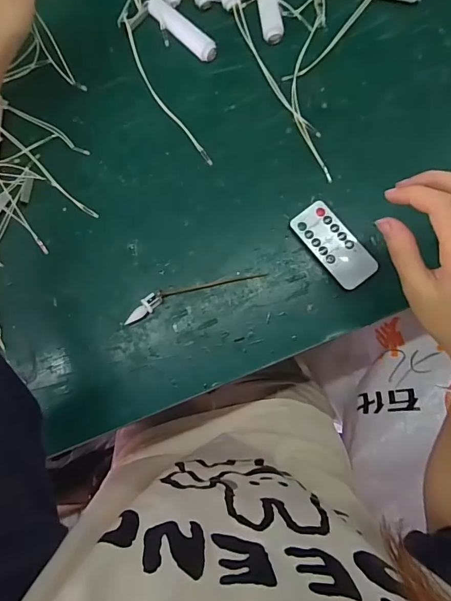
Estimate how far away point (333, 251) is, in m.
0.36
